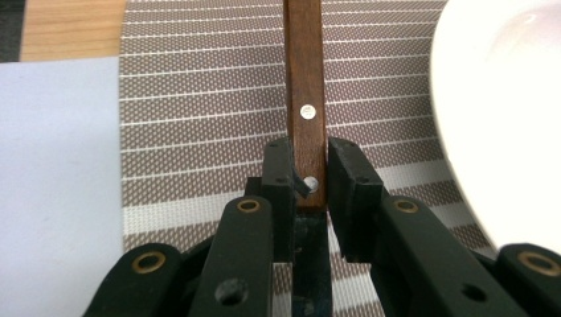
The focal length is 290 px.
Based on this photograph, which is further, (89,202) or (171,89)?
(171,89)

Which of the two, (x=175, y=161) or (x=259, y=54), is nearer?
(x=175, y=161)

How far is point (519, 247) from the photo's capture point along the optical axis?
0.06 metres

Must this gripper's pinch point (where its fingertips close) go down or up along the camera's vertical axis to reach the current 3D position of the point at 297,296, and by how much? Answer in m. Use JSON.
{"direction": "down", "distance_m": 0.039}

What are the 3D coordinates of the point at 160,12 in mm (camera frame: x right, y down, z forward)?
(-66, -81, 157)

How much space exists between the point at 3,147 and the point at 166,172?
0.07 metres

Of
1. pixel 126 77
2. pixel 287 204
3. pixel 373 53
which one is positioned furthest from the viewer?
pixel 373 53

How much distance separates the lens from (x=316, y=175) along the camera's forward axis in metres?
0.10

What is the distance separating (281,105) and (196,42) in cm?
5.7

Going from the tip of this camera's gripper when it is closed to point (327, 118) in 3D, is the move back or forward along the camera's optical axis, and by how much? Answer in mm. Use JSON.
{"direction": "forward", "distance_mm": 35}

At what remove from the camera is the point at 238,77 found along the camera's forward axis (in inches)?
5.80

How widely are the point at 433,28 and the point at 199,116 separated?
154 mm

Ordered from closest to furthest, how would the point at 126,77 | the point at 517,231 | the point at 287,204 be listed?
the point at 287,204 < the point at 517,231 < the point at 126,77

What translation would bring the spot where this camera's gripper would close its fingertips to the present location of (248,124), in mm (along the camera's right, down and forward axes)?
(-26, -18, 28)

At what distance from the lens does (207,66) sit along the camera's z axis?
0.15 m

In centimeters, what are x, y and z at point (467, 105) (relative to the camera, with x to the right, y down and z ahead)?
(8.3, -2.4, 12.7)

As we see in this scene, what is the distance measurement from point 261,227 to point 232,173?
0.07m

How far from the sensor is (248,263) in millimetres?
53

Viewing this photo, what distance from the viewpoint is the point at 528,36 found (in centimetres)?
15.6

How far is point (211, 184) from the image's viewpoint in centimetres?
12.8

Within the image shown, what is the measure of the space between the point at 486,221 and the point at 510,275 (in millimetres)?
54

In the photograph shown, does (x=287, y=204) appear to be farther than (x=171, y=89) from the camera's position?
No

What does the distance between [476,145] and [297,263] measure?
0.300 feet

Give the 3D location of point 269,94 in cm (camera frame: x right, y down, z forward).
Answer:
(-0.6, -3.3, 14.6)

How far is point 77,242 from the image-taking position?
0.11 meters

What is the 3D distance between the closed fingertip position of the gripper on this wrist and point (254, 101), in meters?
0.05

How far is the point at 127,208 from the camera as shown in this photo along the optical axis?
0.12 meters
